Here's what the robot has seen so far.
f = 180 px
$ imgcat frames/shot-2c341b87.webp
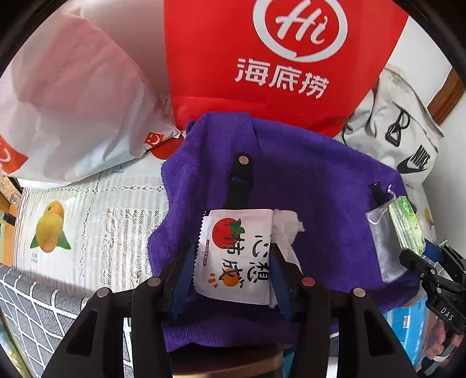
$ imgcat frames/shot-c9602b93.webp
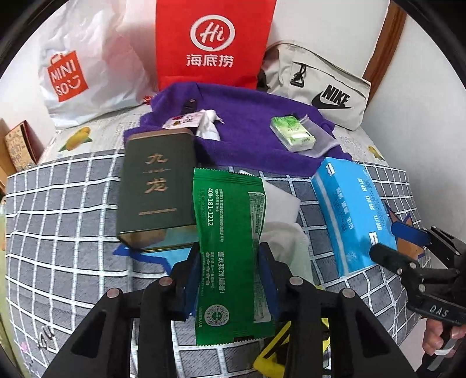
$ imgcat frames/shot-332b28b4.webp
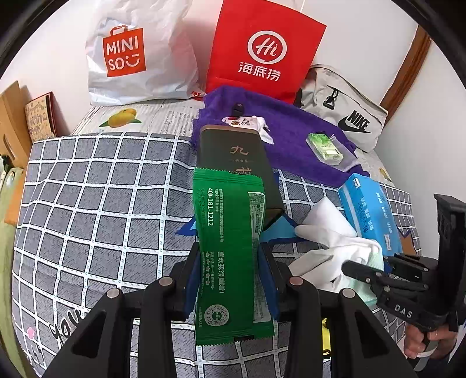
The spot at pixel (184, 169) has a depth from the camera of 9 inches.
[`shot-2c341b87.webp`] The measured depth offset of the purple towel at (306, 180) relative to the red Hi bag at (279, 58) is 3 inches.
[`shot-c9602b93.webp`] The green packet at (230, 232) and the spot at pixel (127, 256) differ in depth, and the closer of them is the green packet at (230, 232).
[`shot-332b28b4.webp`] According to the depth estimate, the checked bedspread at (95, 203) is 7 inches from the camera.
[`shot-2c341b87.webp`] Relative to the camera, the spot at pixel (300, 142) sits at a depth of 8 inches.
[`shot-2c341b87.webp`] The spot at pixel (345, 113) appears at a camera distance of 7 inches.
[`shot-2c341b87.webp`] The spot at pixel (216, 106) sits 7 inches from the camera.
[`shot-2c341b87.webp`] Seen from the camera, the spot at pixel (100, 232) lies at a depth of 5 inches.
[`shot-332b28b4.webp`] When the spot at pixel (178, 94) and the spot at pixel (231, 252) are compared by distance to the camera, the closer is the spot at pixel (231, 252).
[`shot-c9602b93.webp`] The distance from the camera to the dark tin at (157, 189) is 6 inches.
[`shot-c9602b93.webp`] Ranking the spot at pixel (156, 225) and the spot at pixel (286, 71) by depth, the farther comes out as the spot at pixel (286, 71).
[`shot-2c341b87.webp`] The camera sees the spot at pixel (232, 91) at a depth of 6 inches.
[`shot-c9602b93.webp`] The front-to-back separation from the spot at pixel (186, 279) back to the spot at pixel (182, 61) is 9 inches.
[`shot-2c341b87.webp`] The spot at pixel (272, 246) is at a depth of 4 inches.
